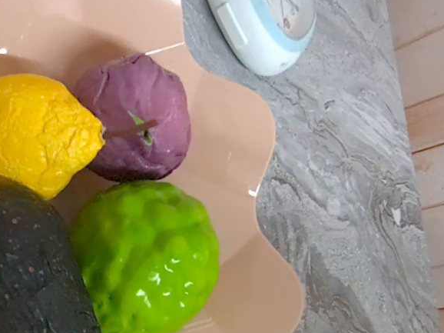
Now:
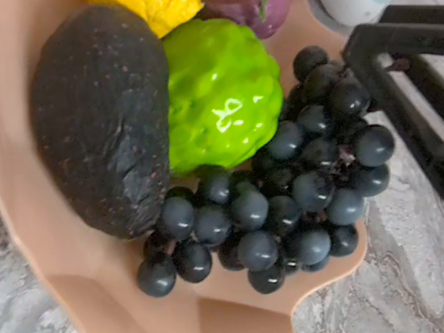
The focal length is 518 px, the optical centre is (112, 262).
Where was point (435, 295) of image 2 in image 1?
[388, 327]
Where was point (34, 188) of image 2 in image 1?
out of view
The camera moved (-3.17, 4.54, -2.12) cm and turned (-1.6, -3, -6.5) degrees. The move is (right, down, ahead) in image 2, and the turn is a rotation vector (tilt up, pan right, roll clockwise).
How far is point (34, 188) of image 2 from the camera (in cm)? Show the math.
In image 1: out of view, so can't triangulate
Estimated depth: about 21.9 cm
